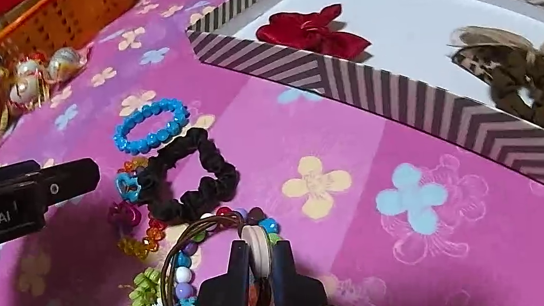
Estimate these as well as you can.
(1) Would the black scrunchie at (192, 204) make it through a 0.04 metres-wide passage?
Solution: no
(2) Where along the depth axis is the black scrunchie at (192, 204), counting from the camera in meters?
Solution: roughly 0.179 metres
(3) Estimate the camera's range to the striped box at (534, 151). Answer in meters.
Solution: roughly 0.122 metres
